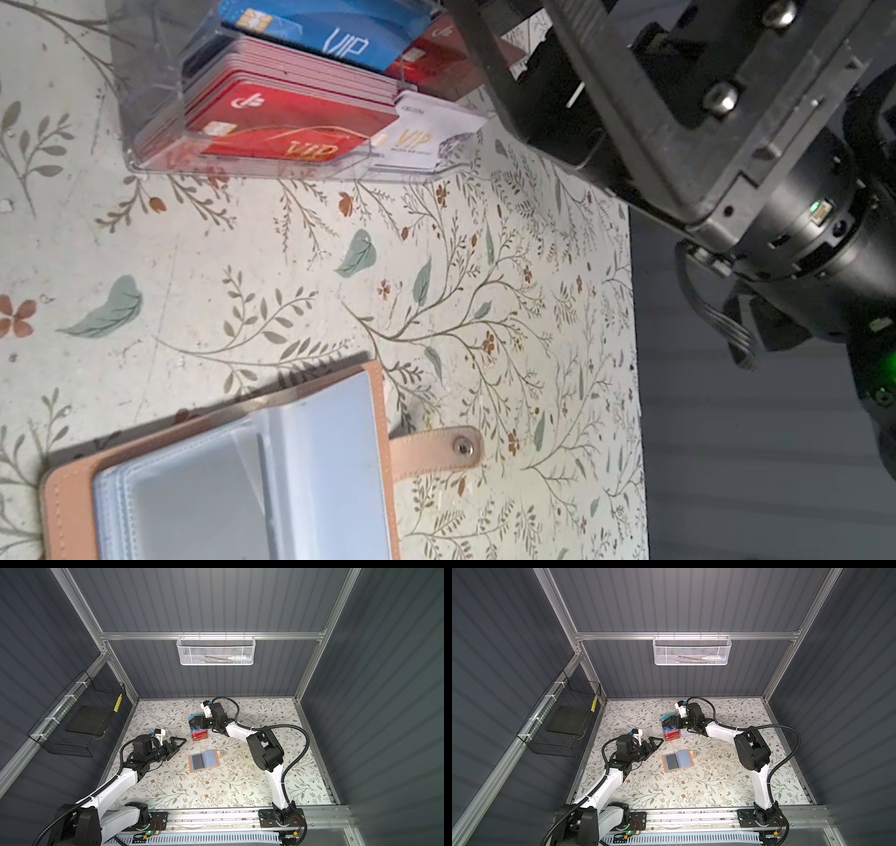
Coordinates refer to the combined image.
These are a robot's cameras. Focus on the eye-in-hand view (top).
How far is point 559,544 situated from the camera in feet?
1.657

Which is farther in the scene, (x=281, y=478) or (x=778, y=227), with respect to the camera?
(x=281, y=478)

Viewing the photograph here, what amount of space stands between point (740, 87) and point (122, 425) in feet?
0.666

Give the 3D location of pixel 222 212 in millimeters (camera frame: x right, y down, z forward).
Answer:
(-90, -25, 232)

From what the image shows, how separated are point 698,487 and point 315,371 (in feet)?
2.149

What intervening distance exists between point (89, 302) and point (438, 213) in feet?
0.730

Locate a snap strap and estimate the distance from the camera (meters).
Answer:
(438,452), 0.316 meters

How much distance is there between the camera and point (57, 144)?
0.591ft

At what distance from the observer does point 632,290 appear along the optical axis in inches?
32.65

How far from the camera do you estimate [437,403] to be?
360 millimetres

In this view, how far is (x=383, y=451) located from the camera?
298 mm

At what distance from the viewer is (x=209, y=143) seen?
20.0 centimetres

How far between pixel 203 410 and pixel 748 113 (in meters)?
0.198

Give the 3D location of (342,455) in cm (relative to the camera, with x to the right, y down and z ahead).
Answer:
(-4.7, 7.3, 26.8)

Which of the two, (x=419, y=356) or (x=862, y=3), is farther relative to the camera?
(x=419, y=356)

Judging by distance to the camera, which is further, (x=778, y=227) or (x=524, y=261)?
(x=524, y=261)

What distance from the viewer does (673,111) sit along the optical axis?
150 mm

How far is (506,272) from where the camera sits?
0.462 metres
